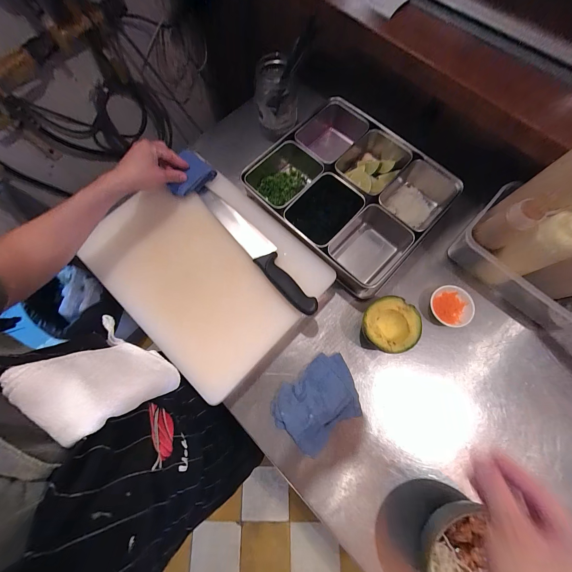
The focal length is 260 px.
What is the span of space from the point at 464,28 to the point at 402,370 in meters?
0.644

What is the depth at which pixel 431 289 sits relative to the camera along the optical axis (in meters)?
0.482

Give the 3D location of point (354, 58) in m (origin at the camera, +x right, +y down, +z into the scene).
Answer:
(0.149, -0.492, 0.554)

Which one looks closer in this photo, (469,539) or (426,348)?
(469,539)

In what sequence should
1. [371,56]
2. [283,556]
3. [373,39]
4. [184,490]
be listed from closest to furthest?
1. [184,490]
2. [373,39]
3. [371,56]
4. [283,556]

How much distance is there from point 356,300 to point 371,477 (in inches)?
11.27

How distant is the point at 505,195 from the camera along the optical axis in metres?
0.447

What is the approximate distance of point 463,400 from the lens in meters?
0.431

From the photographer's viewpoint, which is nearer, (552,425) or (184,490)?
(184,490)

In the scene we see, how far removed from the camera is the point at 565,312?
407 mm

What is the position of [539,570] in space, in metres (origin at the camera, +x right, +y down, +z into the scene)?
(0.188, 0.211, 0.190)

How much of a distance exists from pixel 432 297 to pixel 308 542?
1.178 meters

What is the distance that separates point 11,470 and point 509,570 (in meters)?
0.353

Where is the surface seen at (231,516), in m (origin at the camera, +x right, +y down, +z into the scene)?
(-0.231, 0.976, 1.083)

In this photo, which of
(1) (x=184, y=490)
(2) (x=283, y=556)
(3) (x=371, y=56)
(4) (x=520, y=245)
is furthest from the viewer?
(2) (x=283, y=556)

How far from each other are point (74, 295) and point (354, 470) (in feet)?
3.383

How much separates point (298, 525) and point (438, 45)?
1590mm

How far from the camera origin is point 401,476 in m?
0.406

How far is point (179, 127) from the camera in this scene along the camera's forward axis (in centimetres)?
94.6

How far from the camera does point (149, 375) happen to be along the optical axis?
0.263 meters

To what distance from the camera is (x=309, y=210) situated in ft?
1.691

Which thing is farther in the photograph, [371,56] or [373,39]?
[371,56]

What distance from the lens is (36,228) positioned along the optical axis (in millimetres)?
352
